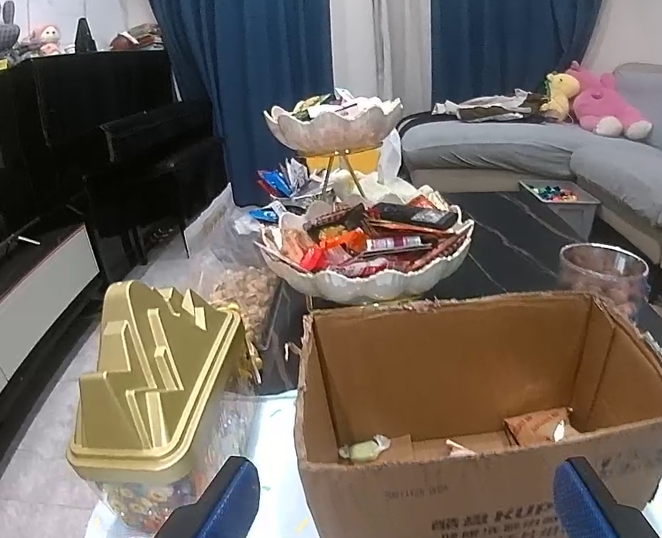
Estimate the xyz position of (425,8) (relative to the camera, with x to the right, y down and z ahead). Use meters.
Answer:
(0.482, -1.586, 2.269)

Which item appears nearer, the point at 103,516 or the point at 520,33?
the point at 103,516

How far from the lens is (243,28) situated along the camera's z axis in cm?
227.6

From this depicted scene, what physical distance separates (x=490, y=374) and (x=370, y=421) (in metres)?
0.112

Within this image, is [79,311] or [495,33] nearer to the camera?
[79,311]

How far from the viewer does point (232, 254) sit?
587 millimetres

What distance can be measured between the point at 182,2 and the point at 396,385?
275.9 cm

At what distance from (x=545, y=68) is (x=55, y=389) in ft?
9.756

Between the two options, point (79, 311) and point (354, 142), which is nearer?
point (354, 142)

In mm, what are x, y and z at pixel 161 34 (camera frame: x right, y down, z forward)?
(-1111, -1503, 2358)

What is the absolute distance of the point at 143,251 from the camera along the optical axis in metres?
2.067

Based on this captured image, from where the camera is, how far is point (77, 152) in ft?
4.794

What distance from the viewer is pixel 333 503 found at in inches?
8.04

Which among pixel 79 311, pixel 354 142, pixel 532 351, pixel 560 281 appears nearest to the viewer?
pixel 532 351

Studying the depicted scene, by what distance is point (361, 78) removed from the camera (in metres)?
2.382

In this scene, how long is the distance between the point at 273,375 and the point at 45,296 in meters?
1.162

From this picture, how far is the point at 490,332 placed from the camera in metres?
0.323

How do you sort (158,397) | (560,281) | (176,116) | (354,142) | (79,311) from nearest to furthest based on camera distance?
(158,397)
(560,281)
(354,142)
(79,311)
(176,116)

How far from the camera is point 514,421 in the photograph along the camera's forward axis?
1.135ft

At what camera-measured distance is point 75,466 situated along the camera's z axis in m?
0.282

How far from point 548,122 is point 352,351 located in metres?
2.249

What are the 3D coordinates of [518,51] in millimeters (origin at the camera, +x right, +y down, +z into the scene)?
(1070, -1400, 2308)

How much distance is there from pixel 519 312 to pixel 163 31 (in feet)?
9.307
